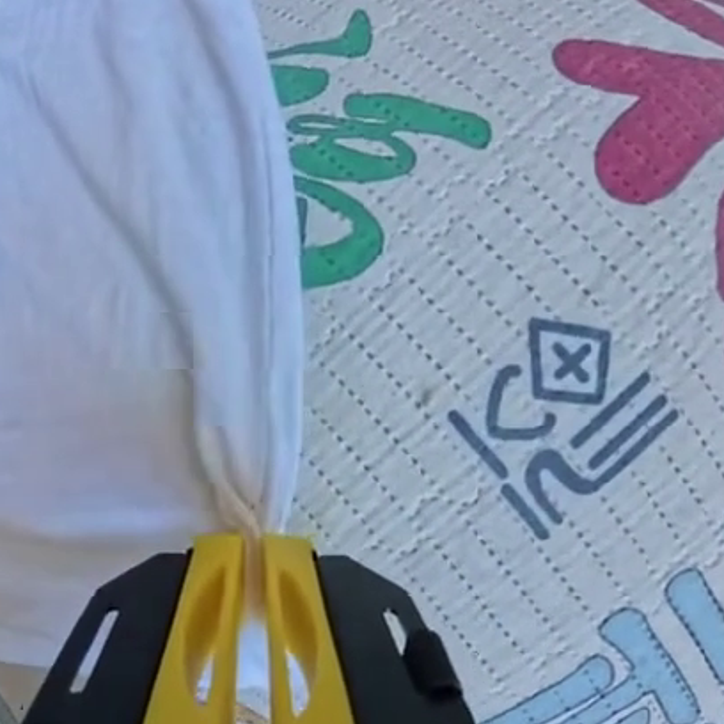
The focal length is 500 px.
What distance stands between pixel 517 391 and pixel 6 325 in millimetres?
166

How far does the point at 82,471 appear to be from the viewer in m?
0.15

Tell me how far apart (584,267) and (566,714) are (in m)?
0.12

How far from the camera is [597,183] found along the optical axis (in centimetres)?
13.3

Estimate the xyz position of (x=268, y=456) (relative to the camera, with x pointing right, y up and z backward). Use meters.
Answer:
(-0.026, -0.026, -0.137)

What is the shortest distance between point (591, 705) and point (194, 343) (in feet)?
0.53

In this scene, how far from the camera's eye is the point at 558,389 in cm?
13.0

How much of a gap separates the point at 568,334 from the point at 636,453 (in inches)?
1.38

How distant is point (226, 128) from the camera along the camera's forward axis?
14.8 centimetres

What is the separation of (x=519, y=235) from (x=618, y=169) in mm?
37

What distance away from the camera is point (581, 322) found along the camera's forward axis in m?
0.13

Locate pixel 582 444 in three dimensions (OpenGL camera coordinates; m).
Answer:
(0.059, -0.018, -0.128)

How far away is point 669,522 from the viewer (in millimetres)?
122

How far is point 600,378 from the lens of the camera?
0.423 ft

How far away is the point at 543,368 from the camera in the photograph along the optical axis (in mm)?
131

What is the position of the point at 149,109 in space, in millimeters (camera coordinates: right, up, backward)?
(-63, 89, -153)

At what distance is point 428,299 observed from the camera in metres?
0.14
